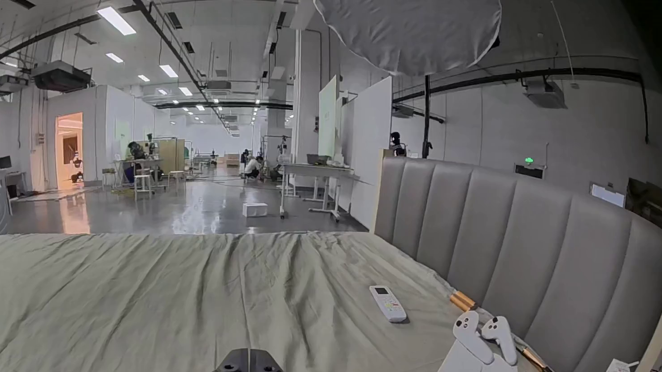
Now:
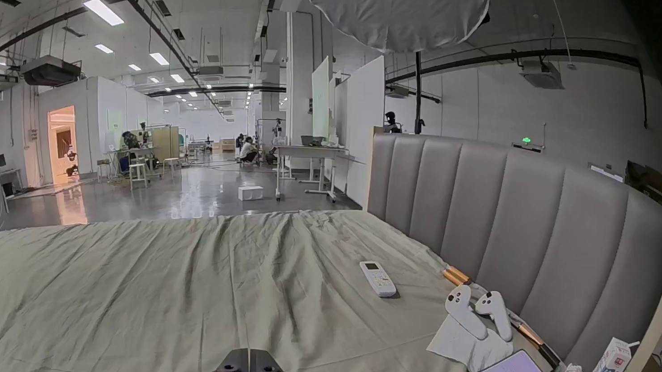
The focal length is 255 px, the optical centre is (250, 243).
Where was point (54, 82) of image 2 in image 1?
[64, 87]
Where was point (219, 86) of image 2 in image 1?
[226, 101]
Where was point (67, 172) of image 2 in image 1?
[72, 178]
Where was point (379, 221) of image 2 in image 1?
[386, 244]
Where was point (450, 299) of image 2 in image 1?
[458, 324]
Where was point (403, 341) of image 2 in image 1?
[414, 366]
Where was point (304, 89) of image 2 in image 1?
[311, 107]
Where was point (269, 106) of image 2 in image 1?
[274, 123]
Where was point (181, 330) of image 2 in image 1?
[194, 352]
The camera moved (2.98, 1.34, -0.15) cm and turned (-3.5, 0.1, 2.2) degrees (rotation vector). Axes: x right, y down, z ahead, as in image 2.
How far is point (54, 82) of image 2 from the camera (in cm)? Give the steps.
Match in image 1: (64, 87)
Lens distortion: too large to triangulate
Depth by eye ~ 455.8 cm
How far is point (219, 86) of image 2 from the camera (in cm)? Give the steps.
Match in image 1: (226, 101)
Lens distortion: too large to triangulate
Depth by eye ~ 650.0 cm
